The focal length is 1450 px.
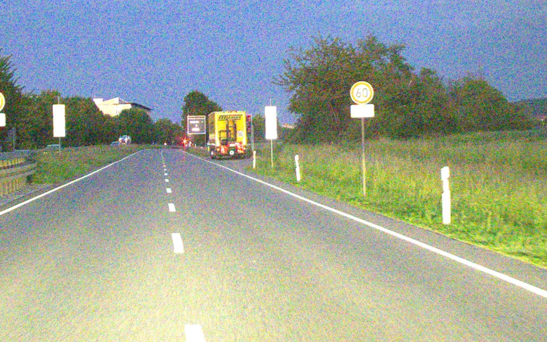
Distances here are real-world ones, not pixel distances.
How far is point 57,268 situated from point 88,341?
6.22m

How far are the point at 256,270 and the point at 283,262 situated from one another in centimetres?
110

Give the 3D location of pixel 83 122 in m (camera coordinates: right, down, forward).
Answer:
(-10.09, -2.55, 76.61)

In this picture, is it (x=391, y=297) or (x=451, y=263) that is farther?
(x=451, y=263)

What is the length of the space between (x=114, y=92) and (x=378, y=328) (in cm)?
6580

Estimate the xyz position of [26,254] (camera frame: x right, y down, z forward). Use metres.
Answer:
(-3.28, 1.10, 19.15)

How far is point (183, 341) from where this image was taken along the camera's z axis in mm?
10973

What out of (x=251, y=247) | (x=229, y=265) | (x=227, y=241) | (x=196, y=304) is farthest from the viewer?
(x=227, y=241)

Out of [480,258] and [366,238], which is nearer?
[480,258]

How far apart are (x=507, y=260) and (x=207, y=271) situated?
426cm

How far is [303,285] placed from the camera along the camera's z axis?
15.4 meters

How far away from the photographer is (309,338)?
1117cm

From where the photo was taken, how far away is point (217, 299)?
1381cm

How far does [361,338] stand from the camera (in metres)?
11.3

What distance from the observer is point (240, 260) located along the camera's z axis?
18.4 meters

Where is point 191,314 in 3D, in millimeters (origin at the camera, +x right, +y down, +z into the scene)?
(-714, 1252, 12705)

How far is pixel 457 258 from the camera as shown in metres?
18.8

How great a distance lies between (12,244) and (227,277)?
5599 millimetres

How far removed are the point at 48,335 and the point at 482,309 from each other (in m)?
4.20

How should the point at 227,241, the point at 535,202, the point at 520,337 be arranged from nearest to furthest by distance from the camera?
the point at 520,337
the point at 227,241
the point at 535,202

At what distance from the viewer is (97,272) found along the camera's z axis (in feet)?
54.1

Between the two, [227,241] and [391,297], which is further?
[227,241]

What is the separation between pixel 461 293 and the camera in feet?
47.7
